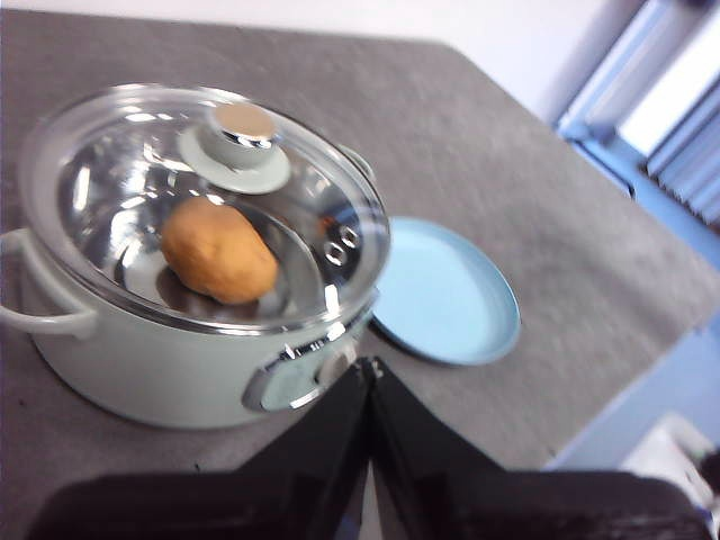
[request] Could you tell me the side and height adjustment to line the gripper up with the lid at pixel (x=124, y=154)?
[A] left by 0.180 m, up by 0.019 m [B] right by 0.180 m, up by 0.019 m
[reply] A
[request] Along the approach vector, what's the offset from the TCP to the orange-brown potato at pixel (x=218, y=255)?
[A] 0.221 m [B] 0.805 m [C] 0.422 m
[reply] A
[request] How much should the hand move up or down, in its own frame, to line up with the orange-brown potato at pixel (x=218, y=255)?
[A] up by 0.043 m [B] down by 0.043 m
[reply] B
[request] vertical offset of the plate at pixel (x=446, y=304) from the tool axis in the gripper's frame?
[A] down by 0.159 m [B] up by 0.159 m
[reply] A
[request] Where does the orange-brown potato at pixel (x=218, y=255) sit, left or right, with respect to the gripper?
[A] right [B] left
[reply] B
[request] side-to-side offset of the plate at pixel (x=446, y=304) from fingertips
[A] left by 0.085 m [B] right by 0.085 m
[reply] B
